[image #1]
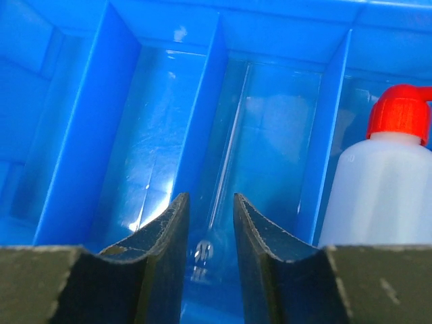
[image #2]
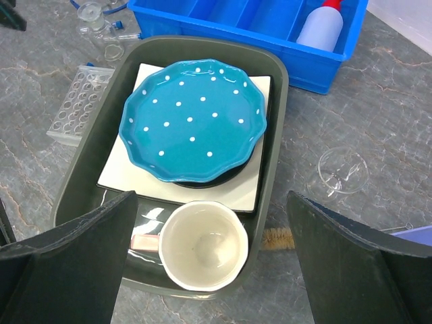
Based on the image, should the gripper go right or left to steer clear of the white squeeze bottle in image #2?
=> Left
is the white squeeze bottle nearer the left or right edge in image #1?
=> Right
